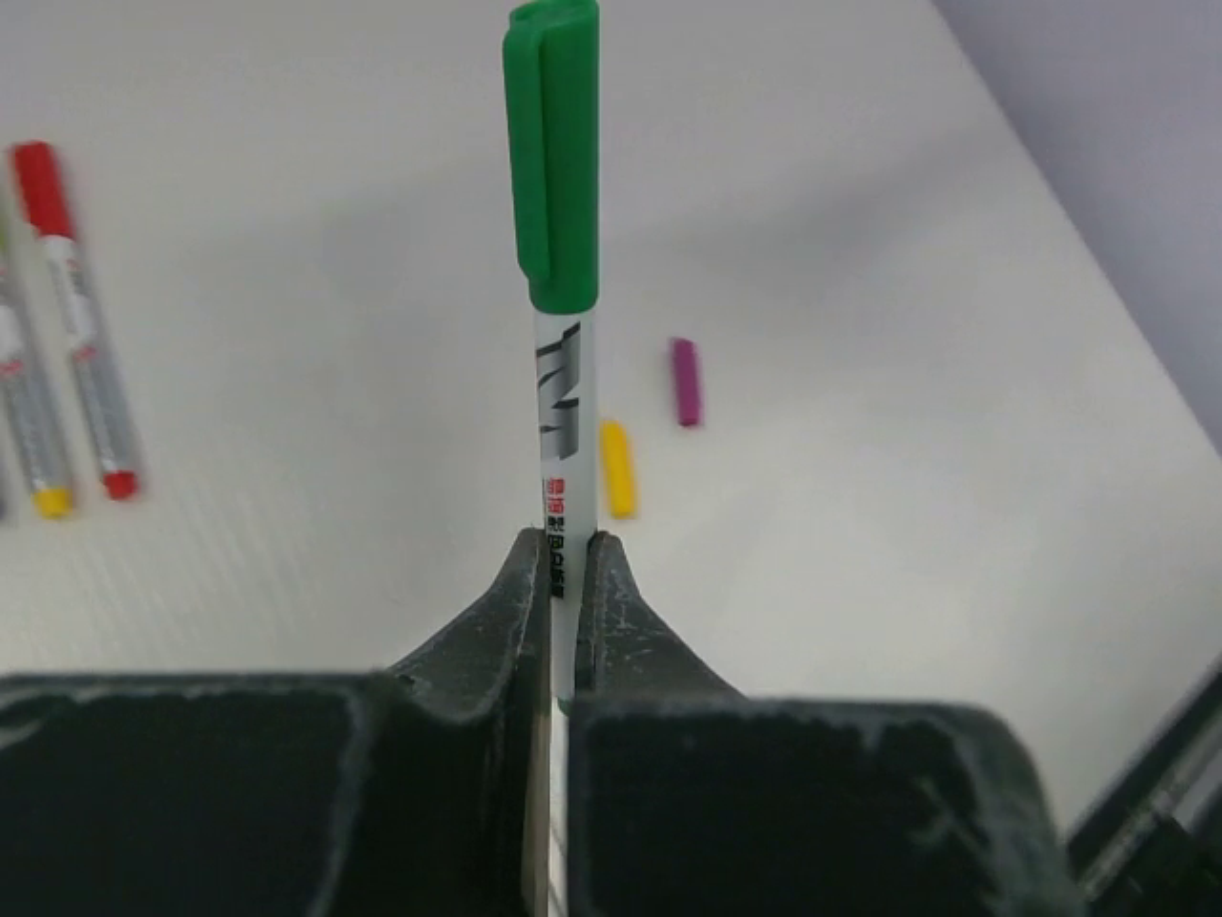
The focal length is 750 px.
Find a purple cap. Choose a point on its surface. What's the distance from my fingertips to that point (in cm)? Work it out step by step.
Where the fingertips would meet: at (615, 558), depth ~ 14.9 cm
Purple cap: at (684, 383), depth ~ 35.1 cm
Ahead = object depth - fingertip depth = 35.1 - 14.9 = 20.2 cm
Right of the fingertips ~ 3.4 cm
Down from the fingertips ~ -5.6 cm
Straight-line distance = sqrt(ahead**2 + right**2 + down**2) = sqrt(20.2**2 + 3.4**2 + (-5.6)**2) = 21.2 cm
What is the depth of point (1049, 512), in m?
0.431
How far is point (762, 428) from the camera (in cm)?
37.0
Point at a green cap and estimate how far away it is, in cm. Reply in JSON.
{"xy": [552, 153], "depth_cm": 9.9}
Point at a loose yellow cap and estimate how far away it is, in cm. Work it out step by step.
Position in the image: (615, 469)
Opposite edges: (614, 422), (623, 519)
Span in pixels = sqrt((623 - 614)**2 + (519 - 422)**2) = 97 px
True span ~ 4.3 cm
Depth = focal length * true span / span in pixels = 750 * 4.3 / 97 = 33.2 cm
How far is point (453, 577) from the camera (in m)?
0.289
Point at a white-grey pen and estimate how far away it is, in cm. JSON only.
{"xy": [568, 411], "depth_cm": 12.5}
